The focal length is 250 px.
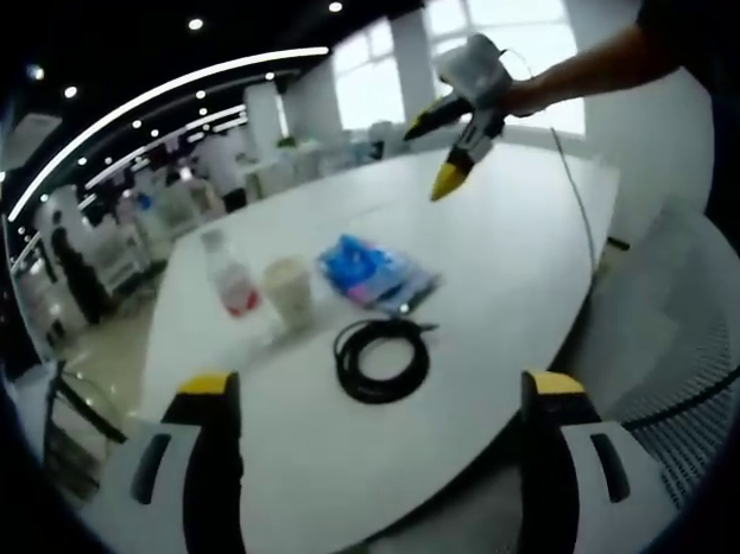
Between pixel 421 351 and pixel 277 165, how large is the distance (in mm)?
3194

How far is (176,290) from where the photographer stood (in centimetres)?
50.4

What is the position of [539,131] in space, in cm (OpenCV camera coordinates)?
(160.9, -138.4, 169.4)

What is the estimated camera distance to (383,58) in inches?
105.53

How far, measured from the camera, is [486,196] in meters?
0.67

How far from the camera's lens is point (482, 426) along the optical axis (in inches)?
7.46

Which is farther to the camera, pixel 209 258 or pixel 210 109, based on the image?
pixel 210 109

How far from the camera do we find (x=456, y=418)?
0.670 ft

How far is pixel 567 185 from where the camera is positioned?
69.3cm

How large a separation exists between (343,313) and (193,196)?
2.40m

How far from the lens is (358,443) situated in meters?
0.20

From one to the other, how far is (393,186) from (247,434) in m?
0.83

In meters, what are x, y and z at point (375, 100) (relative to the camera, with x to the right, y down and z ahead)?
(0.073, -2.768, 3.256)

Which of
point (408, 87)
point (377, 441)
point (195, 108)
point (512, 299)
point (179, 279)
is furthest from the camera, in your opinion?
point (195, 108)

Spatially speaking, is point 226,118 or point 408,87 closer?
point 408,87

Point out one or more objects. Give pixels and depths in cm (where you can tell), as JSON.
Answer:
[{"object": "mesh chair", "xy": [683, 336]}, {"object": "blue packet", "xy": [377, 274], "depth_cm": 35.0}, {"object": "white table", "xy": [511, 254], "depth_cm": 40.7}, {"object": "paper cup", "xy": [290, 292], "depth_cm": 30.8}, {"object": "coiled black cable", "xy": [354, 370]}, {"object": "red label", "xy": [251, 300], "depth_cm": 28.7}]

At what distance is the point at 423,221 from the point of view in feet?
1.88

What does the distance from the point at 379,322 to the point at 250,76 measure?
18.946ft
